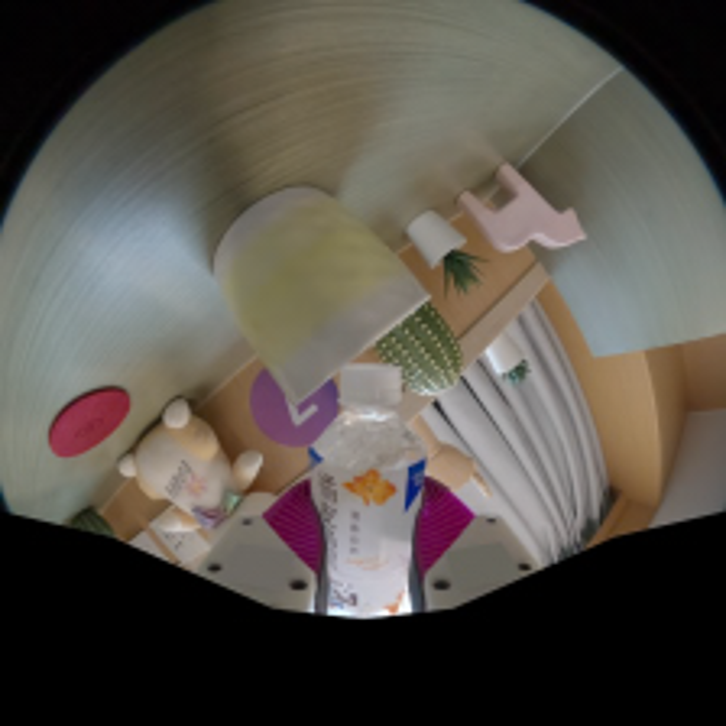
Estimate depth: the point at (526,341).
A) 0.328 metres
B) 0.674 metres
B
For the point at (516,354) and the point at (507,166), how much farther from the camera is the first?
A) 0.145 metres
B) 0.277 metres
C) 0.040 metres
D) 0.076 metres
A
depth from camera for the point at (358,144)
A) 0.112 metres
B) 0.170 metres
A
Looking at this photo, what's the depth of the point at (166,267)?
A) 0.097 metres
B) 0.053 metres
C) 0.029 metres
A
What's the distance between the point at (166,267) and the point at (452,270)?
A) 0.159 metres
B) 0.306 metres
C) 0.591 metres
B
